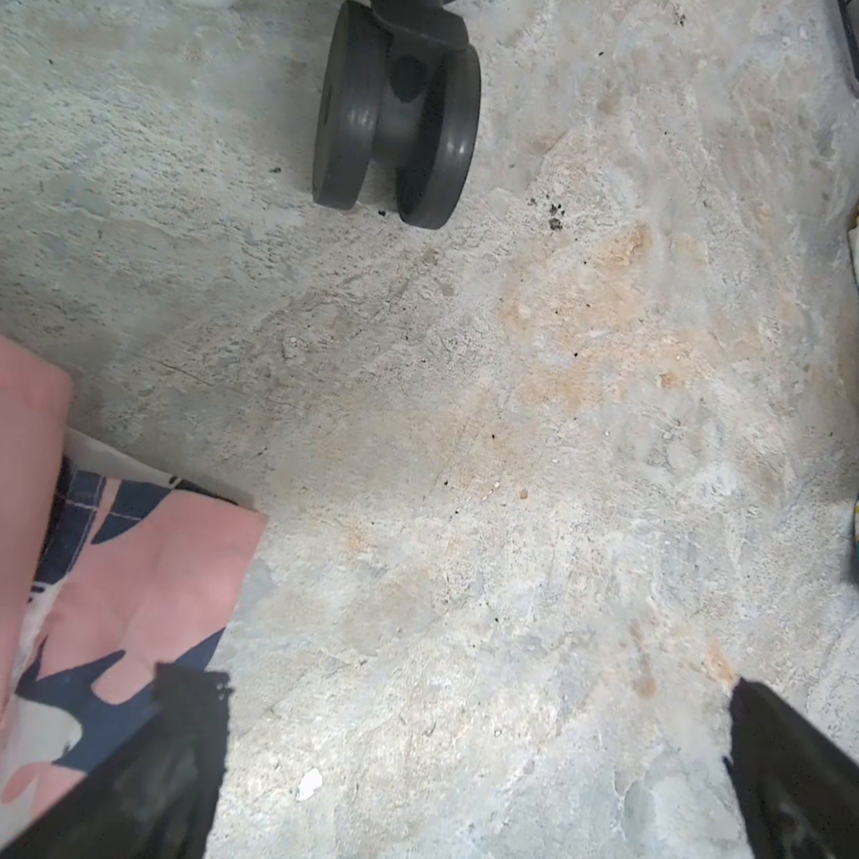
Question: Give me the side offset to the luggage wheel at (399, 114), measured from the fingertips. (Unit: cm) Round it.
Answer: 2 cm left

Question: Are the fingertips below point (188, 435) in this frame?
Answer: yes

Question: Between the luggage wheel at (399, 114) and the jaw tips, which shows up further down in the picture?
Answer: the jaw tips

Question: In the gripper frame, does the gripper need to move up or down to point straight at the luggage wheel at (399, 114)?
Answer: up

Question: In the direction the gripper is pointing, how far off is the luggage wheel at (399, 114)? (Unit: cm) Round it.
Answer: 13 cm

